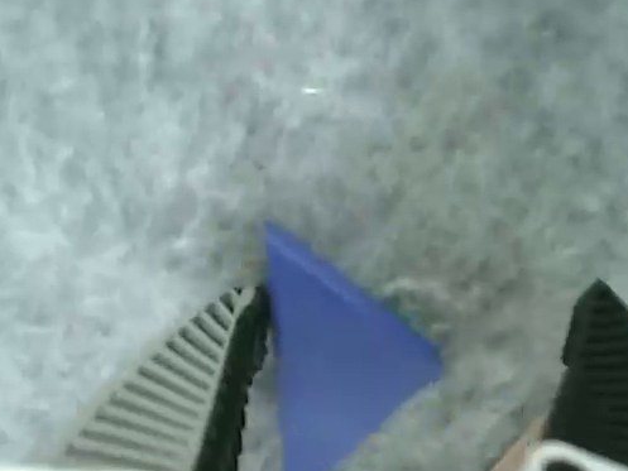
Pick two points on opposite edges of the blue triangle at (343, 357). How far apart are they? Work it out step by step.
True span ≈ 3.2 cm
Endpoints: (278, 363), (436, 350)
Span in pixels = sqrt((436 - 278)^2 + (363 - 350)^2) = 159 px
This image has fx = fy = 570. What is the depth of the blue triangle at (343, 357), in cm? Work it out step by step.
Depth = focal length * true span / span in pixels = 570 * 3.2 / 159 = 11.5 cm
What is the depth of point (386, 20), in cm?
9.5
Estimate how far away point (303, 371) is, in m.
0.114
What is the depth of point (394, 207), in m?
0.107
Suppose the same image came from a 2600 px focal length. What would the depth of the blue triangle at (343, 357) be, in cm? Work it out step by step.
Depth = focal length * true span / span in pixels = 2600 * 3.2 / 159 = 52.3 cm
